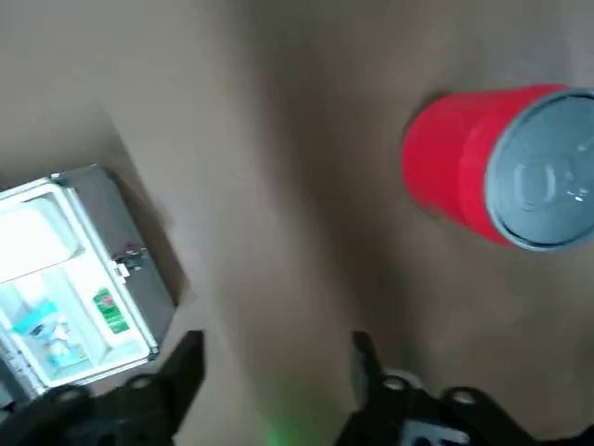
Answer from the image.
* **lens-to-can seen at (464,176) distance:** 379 mm.
* **point (286,23) depth:** 475 mm.
* **more distant: the silver box seen at (70,279) or point (509,117):** The silver box seen at (70,279).
* **farther item, point (489,17) vs point (93,413):** Point (489,17).
* **point-to-point distance the can seen at (464,176)–the silver box seen at (70,279):** 478 mm.
* **point (204,259) camera distance:** 553 mm.
* **camera depth of point (493,165):** 350 mm.
* **estimated depth of point (360,202):** 556 mm.
